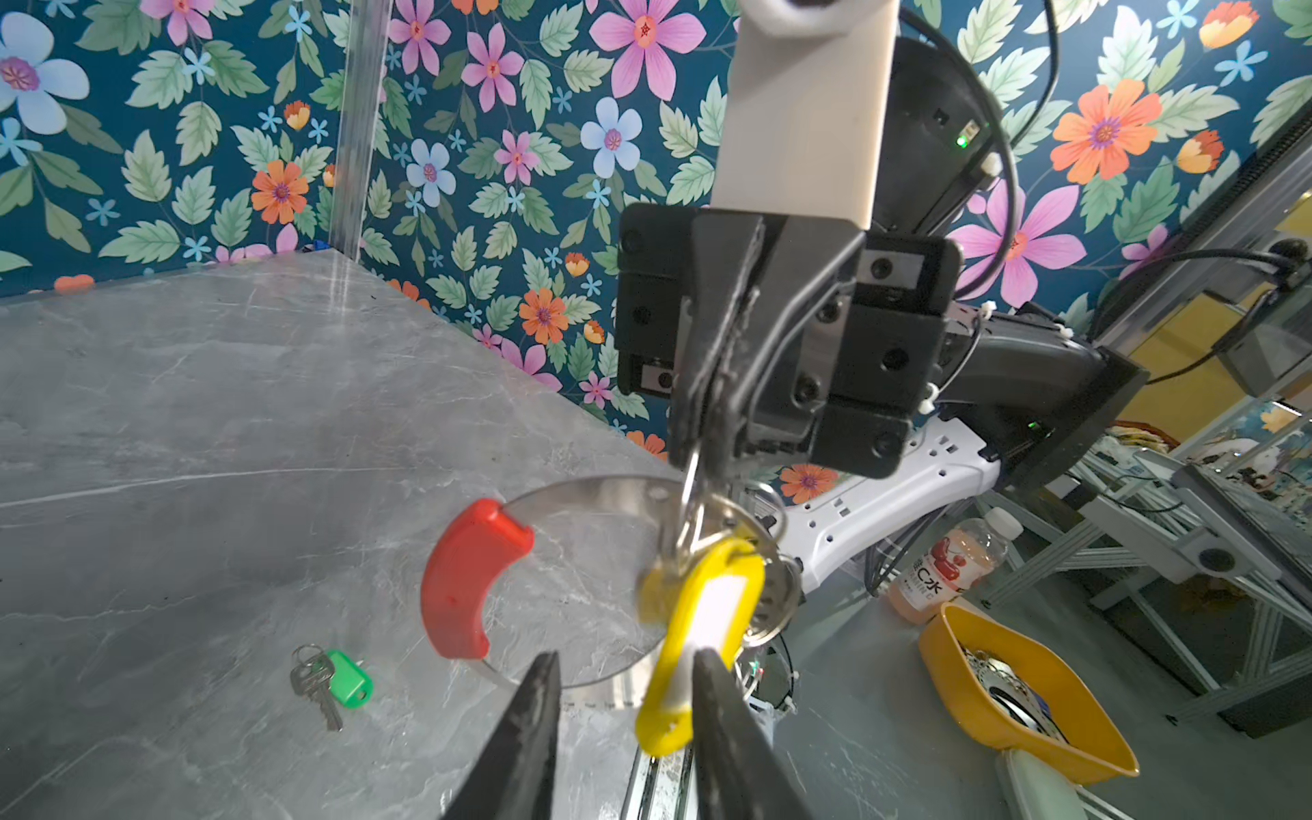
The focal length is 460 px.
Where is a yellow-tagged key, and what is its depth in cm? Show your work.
Pixel: (726, 579)
Endpoints: (652, 755), (743, 539)
Size in the image = √((743 - 652)² + (755 - 539)²) = 234 px
True size ≈ 4.5 cm
Distance = focal length × true size / size in the image = 460 × 4.5 / 234 = 8.8 cm
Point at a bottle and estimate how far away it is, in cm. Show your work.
Pixel: (967, 553)
Endpoints: (896, 609), (1013, 517)
Size in the image = √((1013 - 896)² + (609 - 517)²) = 149 px
True size ≈ 19.7 cm
Distance = focal length × true size / size in the image = 460 × 19.7 / 149 = 60.8 cm
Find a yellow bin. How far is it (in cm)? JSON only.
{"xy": [1095, 758], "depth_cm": 58.5}
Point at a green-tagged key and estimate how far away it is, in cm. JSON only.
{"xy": [352, 685], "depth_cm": 33.6}
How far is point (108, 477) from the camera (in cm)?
36.7
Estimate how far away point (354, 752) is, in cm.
31.3
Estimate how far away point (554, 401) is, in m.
0.710
